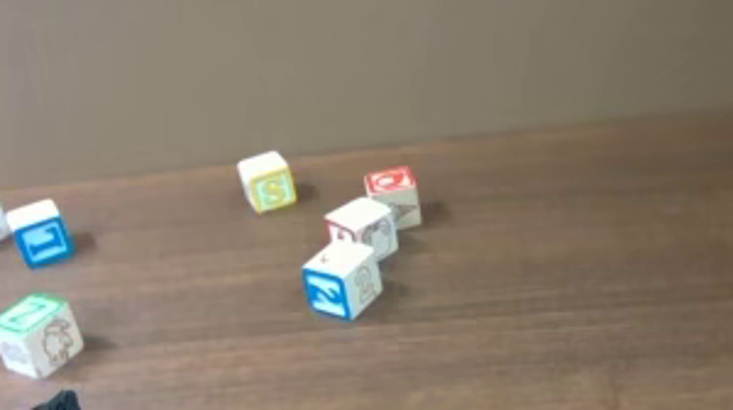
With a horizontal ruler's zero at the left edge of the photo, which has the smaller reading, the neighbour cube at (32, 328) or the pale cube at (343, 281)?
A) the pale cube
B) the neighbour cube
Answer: B)
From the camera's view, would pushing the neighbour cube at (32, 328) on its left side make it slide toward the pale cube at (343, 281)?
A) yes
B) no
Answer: A)
